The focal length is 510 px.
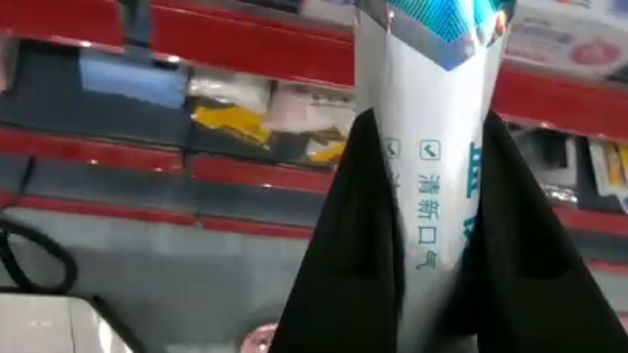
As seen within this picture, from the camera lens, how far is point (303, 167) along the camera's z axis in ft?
2.32

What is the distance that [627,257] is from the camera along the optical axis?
1122 mm

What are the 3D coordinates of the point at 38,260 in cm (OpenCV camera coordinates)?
(-56.0, 16.9, 114.8)

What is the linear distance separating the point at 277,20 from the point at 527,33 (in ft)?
0.45

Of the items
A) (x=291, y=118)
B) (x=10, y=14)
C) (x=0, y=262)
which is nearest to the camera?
(x=10, y=14)

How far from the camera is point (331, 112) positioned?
64.3cm

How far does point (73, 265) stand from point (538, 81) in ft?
3.55

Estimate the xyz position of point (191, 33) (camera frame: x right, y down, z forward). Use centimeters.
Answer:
(-6.5, -7.7, 28.2)

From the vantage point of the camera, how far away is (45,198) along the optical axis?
109.0 centimetres

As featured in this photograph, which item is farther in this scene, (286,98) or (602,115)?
(286,98)

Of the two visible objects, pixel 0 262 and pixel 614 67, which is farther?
pixel 0 262

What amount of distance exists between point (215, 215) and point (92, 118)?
18.31 inches

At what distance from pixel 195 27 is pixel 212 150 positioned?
0.43m

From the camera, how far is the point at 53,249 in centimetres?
115.1

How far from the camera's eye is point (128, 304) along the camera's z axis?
116.3 centimetres

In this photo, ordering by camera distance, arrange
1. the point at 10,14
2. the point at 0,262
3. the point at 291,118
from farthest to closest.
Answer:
the point at 0,262 > the point at 291,118 > the point at 10,14

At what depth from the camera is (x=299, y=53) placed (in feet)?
0.95

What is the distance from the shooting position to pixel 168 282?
117.6 cm

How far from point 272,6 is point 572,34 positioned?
6.48 inches

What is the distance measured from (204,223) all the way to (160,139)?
1.482 ft

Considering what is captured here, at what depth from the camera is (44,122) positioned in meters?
0.68

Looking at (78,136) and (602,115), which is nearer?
(602,115)

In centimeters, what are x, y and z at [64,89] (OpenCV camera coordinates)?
(-31.0, -11.1, 68.2)
